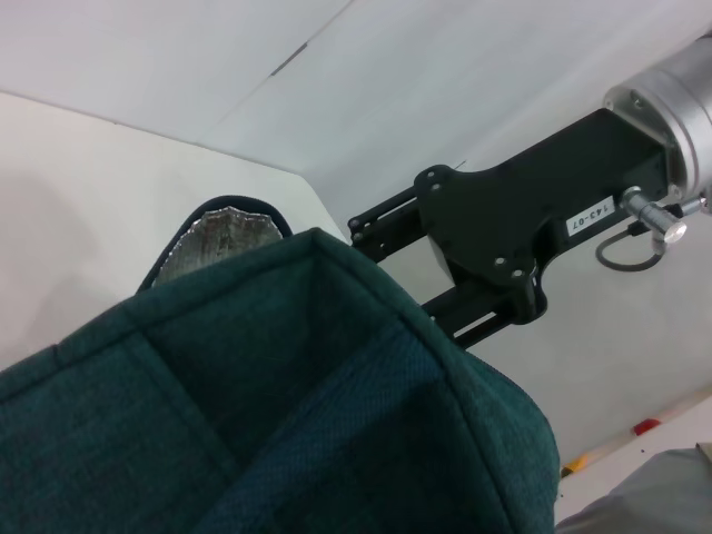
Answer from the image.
What distance separates the point at <634, 298> from the camera? Tell me briefly.
Answer: Depth: 1485 millimeters.
How far do you reckon the point at <478, 71> is from the point at <114, 187>? Tell me briefly.
Answer: Approximately 545 millimeters.
What depth does the camera see the point at <478, 71> at? Tell me briefly.
Answer: 881 millimeters from the camera.
Tell me if the point at <114, 187> is farther away than the point at <368, 118>.
Answer: No
Is it the point at <230, 178> or the point at <349, 194> that's closer to the camera? Tell me briefly.
Answer: Looks like the point at <230, 178>.
How far apart are the point at <634, 298> and the point at <368, 118> in real space, point to point? Answer in a sentence.
Answer: They're about 922 millimeters apart.
